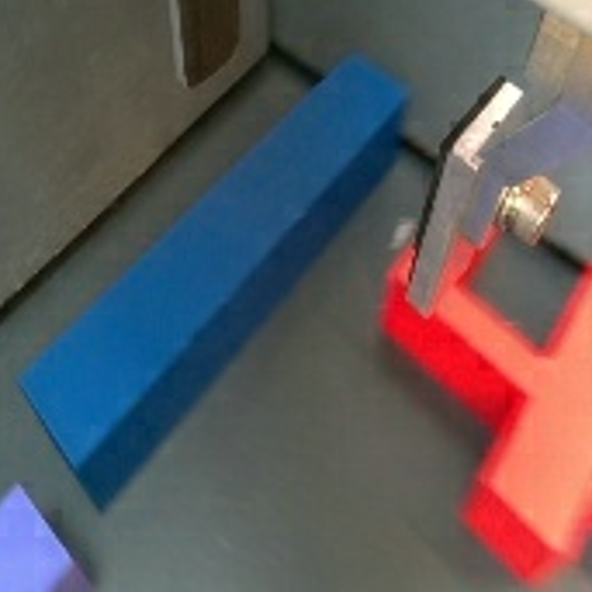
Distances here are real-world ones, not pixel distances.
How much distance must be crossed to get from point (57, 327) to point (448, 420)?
178 mm

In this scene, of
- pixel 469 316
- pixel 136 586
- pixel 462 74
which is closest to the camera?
pixel 136 586

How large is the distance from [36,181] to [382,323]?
170 millimetres

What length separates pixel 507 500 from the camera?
0.190 m

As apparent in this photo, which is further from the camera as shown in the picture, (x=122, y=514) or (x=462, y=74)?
(x=462, y=74)

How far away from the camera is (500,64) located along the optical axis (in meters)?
0.278

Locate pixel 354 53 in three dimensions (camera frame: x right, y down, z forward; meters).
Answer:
(0.034, -0.105, 0.310)

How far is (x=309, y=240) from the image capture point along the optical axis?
0.253 m

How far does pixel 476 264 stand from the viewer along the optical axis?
26.7 cm

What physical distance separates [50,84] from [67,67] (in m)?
0.011

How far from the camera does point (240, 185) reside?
0.786 ft

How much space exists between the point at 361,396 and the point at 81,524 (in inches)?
4.73

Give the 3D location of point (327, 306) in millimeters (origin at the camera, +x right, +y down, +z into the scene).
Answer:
(15, 3, 258)

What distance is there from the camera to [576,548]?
8.41 inches

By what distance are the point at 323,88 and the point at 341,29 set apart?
59 millimetres

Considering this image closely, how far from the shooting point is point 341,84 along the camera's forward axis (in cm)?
27.3

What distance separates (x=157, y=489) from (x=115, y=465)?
2.1cm

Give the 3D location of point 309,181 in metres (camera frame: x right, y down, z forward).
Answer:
(0.006, -0.039, 0.242)

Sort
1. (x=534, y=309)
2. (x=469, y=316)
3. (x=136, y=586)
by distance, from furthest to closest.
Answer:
(x=534, y=309), (x=469, y=316), (x=136, y=586)

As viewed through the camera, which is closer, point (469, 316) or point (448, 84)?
point (469, 316)

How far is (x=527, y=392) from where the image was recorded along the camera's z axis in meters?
0.208

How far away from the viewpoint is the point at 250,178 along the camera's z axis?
0.242 metres

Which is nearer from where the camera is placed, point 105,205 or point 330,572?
point 330,572
